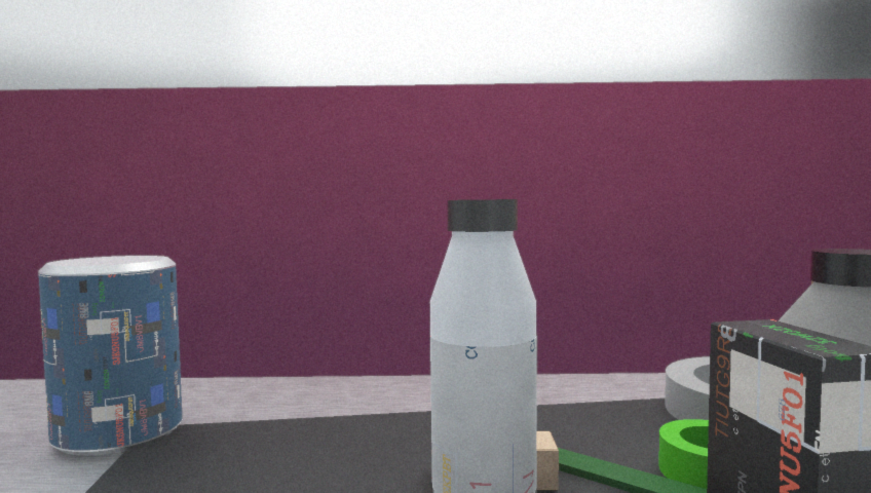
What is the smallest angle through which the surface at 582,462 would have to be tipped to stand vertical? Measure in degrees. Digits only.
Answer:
90
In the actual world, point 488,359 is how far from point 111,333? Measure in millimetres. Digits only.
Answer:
228
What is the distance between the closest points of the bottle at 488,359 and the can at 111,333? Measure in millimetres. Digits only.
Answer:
188
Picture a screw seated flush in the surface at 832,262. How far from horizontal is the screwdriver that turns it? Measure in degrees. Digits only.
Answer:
0
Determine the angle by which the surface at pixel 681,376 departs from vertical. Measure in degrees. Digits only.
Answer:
90
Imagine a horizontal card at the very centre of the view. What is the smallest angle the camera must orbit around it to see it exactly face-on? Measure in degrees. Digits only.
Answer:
86
